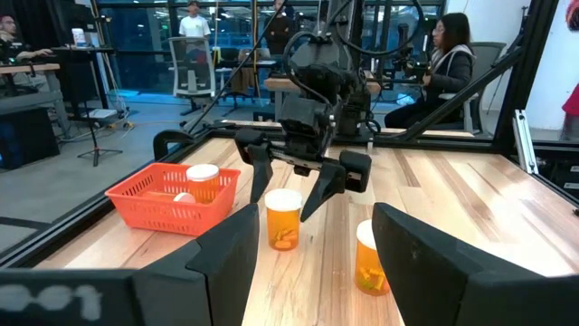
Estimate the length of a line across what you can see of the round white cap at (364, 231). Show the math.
Actual size ≈ 2.7 cm
Endpoints: (362, 221), (367, 246)
Size in the image = √((367 − 362)² + (246 − 221)²) = 25 px
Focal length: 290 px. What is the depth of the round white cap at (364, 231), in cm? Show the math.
Depth = focal length × actual size ÷ size in the image = 290 × 2.7 ÷ 25 = 31.3 cm
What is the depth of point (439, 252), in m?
0.066
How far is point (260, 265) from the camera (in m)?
0.340
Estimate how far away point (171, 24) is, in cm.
387.3
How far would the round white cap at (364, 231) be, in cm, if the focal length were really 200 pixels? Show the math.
Depth = focal length × actual size ÷ size in the image = 200 × 2.7 ÷ 25 = 21.6 cm
